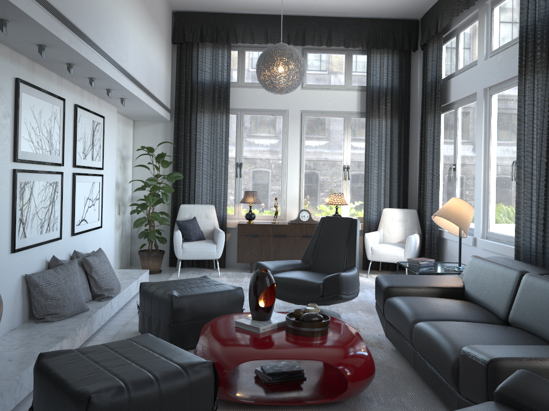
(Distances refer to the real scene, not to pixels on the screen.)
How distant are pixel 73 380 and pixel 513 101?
4.18 meters

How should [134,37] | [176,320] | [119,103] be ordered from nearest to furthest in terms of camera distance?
1. [176,320]
2. [134,37]
3. [119,103]

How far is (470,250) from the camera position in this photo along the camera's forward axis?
5.28 meters

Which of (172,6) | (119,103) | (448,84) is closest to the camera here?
(119,103)

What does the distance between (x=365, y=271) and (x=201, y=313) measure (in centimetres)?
366

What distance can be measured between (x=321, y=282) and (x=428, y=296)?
2.58 ft

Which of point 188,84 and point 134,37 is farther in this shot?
point 188,84

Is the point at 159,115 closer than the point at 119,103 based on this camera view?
No

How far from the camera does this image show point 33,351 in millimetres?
2845

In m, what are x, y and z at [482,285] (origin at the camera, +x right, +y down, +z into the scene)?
(1.36, 0.52, 3.37)

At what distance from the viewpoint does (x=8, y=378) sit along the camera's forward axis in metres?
2.46

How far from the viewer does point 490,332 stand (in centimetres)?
263

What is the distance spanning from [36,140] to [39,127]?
103mm

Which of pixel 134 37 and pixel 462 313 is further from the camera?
pixel 134 37

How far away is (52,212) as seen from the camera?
3.76m

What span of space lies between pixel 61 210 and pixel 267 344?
2197 mm

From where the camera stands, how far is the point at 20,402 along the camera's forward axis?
8.38 feet

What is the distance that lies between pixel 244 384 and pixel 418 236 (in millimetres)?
3945

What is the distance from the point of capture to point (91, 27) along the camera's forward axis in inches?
132

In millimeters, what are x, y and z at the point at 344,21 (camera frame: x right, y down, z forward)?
(903, -2379, 6508)

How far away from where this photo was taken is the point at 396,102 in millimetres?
6645

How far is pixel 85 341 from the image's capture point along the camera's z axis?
353 cm

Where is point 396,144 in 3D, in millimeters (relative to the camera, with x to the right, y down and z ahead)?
(1592, -793, 6653)
